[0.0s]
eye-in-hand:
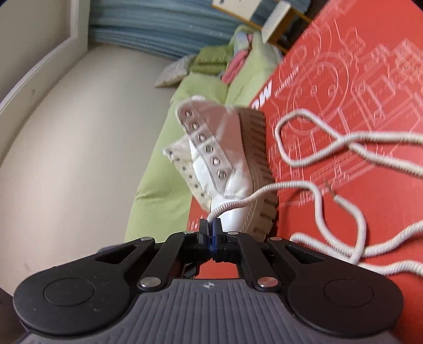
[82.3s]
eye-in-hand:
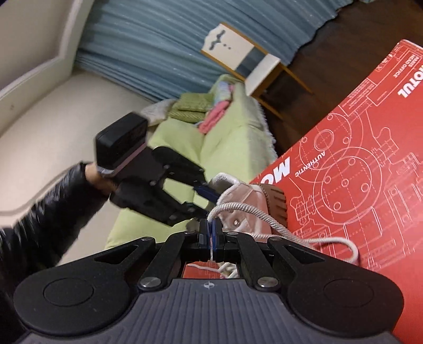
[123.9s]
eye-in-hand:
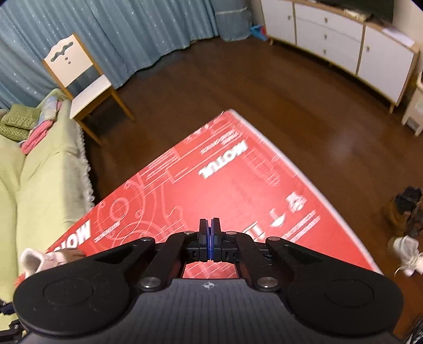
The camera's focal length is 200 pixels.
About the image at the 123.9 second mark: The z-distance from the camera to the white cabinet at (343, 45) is 3.1 feet.
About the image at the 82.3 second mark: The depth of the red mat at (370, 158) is 0.6 feet.
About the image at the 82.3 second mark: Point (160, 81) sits 7.3 feet from the camera.
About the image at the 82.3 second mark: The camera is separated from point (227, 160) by 4.1 feet.
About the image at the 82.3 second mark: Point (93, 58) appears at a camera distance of 6.3 feet.
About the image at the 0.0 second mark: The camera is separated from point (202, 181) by 0.8 feet.
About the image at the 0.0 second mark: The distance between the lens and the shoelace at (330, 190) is 0.5 feet.
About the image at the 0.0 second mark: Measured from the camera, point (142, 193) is 4.0 feet away.
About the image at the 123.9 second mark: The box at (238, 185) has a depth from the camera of 1.0 feet.
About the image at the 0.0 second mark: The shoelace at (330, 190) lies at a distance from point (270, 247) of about 0.3 feet.
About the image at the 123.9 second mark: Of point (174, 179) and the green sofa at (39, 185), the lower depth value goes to point (174, 179).
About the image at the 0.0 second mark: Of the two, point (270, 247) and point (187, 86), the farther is point (187, 86).
